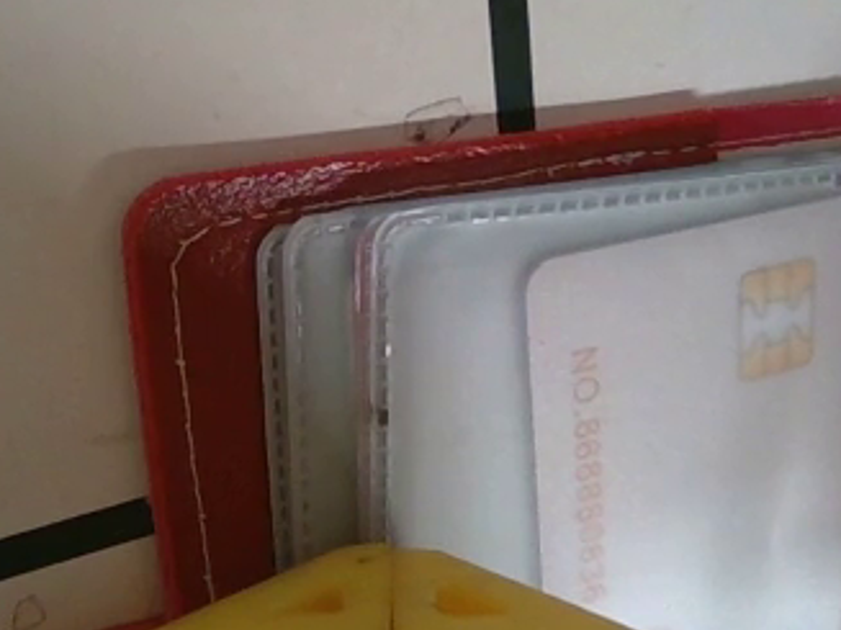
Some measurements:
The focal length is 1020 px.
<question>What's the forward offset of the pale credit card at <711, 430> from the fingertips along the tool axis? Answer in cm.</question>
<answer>1.2</answer>
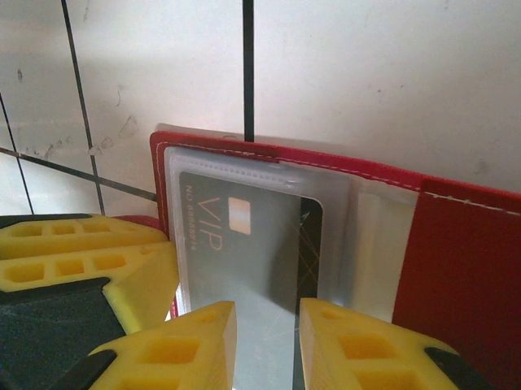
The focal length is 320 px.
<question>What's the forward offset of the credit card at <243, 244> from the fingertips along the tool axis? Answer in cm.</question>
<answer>1.6</answer>
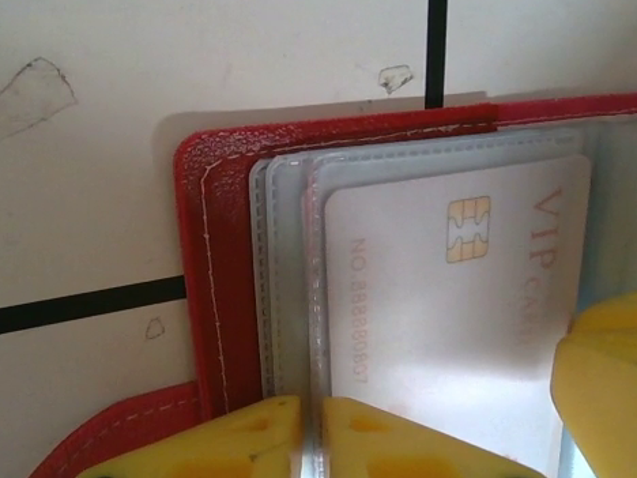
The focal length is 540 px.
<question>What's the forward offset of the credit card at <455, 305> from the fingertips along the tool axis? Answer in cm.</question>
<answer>1.1</answer>
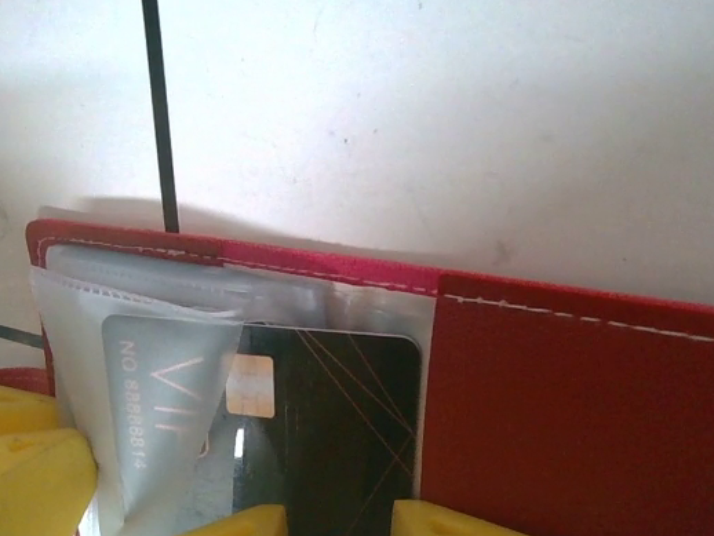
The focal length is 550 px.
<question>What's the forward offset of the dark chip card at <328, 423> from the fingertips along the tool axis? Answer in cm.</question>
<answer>0.7</answer>
